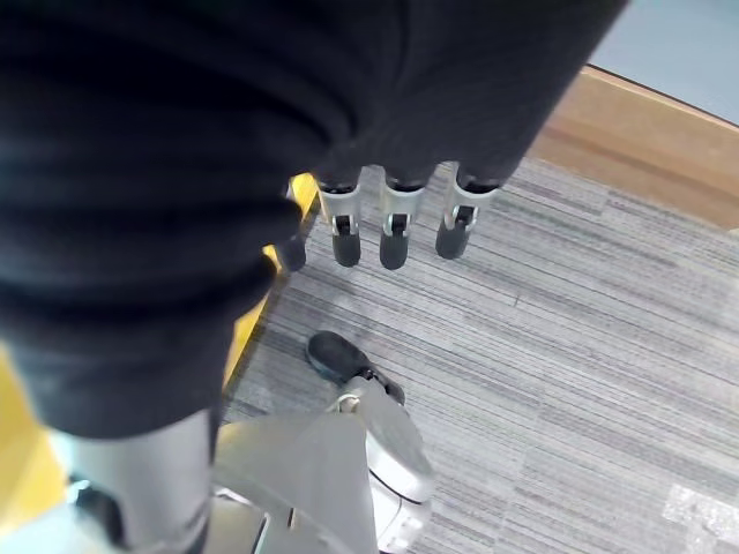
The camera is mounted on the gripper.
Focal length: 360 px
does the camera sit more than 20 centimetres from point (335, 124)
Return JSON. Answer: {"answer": false}
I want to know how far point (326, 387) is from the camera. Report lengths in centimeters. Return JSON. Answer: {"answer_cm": 54.0}
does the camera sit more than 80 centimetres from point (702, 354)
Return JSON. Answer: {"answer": false}
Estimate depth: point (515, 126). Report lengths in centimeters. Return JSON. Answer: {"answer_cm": 9.3}
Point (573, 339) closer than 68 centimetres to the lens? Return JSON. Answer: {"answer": true}
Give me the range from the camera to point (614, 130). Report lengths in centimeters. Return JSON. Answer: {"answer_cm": 45.2}
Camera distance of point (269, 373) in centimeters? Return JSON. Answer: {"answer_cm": 54.8}
